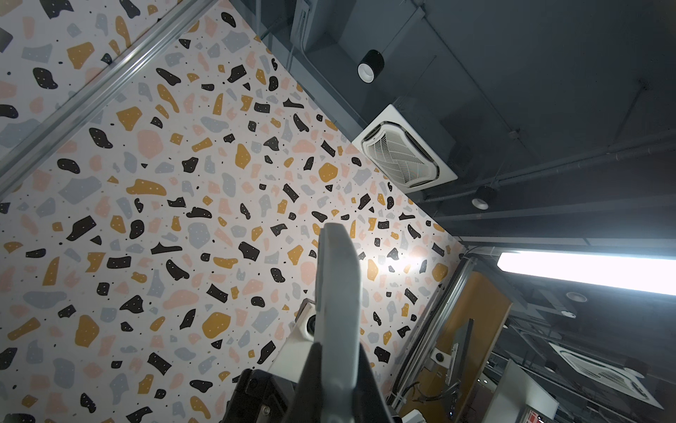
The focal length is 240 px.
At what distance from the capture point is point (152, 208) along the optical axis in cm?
56.7

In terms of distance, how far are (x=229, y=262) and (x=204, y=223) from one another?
112 mm

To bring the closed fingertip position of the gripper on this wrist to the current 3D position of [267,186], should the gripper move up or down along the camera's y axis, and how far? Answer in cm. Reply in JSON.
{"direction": "up", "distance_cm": 14.8}

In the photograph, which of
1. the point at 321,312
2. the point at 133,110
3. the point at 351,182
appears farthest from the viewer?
the point at 351,182

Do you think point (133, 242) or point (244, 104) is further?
point (244, 104)

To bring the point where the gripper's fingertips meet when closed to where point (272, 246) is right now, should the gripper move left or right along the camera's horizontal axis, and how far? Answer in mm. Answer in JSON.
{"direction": "left", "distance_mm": 171}

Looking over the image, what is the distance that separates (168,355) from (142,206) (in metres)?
0.336

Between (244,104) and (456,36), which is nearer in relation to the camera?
(244,104)

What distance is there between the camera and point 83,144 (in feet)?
1.699

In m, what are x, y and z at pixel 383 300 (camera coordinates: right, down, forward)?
(0.160, 0.234, 0.763)

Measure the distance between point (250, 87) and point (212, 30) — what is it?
14.7cm

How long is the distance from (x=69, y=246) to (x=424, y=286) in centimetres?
93.9

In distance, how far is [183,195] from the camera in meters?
0.591

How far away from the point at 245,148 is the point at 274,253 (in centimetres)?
28.1

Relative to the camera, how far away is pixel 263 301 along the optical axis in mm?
648

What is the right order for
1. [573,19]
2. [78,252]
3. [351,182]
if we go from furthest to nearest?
[573,19]
[351,182]
[78,252]

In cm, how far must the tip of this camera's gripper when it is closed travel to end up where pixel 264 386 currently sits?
16.4

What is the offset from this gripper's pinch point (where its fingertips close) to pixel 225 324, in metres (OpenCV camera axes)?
(-0.277, 0.191, 0.516)

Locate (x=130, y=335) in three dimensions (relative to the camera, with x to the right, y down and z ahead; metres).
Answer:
(-0.463, 0.237, 0.538)

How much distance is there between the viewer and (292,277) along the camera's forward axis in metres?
0.680

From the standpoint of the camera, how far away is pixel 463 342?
61.0 centimetres

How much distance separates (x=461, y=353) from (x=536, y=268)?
27.9cm

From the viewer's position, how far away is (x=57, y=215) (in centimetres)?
50.2

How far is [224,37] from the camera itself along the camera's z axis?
62.1 centimetres

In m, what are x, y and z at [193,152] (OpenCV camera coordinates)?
(-0.355, -0.167, 0.601)

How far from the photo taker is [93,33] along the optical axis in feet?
1.473

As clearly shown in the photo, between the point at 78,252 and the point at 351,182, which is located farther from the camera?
the point at 351,182
